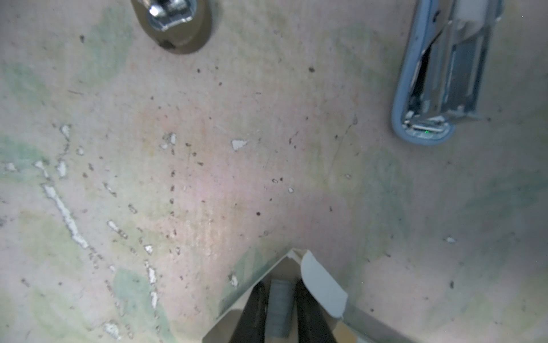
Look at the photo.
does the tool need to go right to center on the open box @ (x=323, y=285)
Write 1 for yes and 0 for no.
1

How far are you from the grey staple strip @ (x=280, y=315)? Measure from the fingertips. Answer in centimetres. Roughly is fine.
About 1 cm straight-line.

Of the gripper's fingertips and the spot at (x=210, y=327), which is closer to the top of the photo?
The gripper's fingertips are nearer the top of the photo than the spot at (x=210, y=327).

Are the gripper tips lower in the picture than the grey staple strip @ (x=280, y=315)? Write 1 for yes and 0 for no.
0.

